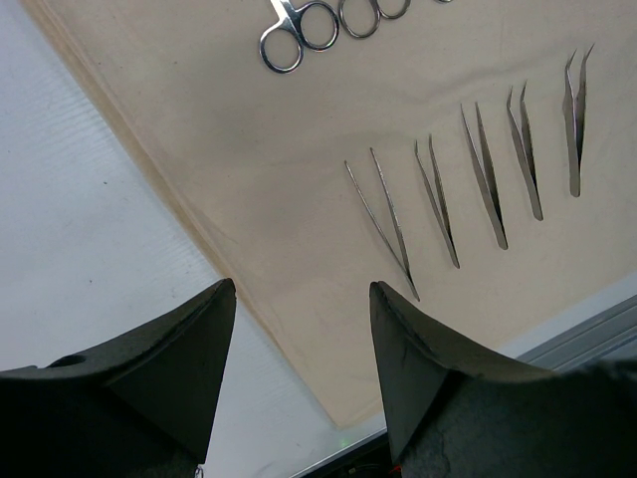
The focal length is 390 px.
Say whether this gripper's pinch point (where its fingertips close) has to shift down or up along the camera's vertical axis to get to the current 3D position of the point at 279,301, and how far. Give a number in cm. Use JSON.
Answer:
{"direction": "down", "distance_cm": 2.9}

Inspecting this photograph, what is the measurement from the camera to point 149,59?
0.758ft

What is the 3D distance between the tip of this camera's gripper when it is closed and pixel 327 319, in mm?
188

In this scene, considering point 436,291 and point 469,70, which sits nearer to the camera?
point 469,70

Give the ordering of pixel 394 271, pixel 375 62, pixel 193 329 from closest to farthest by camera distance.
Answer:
pixel 193 329
pixel 375 62
pixel 394 271

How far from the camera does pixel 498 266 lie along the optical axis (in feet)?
1.138

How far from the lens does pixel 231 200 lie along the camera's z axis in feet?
0.901

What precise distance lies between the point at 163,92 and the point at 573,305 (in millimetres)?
411

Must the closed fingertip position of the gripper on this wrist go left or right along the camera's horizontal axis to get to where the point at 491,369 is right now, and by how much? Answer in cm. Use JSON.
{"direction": "right", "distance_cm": 3.5}

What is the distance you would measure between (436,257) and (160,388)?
0.283m

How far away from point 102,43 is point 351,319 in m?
0.263

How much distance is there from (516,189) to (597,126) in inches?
3.15

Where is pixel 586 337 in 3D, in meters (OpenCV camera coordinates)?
(0.288, 0.100, 0.412)

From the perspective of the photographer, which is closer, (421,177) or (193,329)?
(193,329)

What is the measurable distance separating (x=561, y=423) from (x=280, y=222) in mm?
257

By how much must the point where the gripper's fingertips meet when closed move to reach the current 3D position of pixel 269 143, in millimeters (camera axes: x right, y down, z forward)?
(-27, -85, 116)

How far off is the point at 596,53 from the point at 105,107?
34.4cm

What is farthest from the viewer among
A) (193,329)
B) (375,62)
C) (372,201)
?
(372,201)

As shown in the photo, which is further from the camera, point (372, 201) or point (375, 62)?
point (372, 201)

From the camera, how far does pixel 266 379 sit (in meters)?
0.346

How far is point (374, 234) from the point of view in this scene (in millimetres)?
309

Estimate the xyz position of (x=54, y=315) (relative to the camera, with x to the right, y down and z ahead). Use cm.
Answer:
(-19.2, 5.3, 28.4)

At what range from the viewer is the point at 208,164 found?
262mm

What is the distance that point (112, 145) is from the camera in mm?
248

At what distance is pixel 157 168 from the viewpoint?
0.257m

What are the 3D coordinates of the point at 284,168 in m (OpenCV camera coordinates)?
(-0.023, -0.052, 0.274)

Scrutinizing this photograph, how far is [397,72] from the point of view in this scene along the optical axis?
264 millimetres
